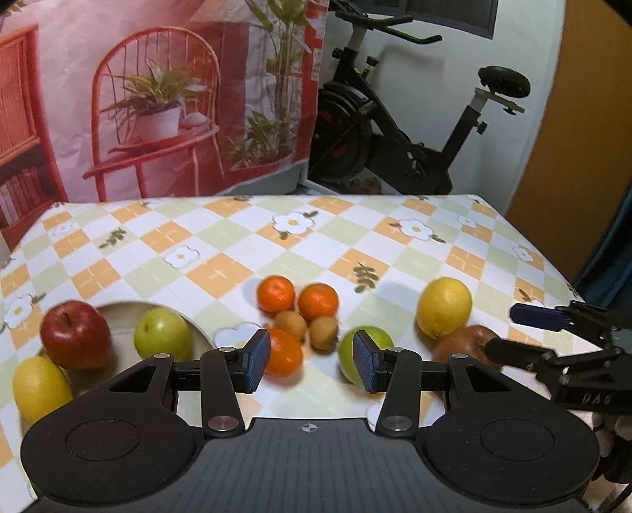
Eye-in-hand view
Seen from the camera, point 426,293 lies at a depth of 265mm.
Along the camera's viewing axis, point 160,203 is 422mm out.
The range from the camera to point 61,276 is 278mm.
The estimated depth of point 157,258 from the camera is 324mm.
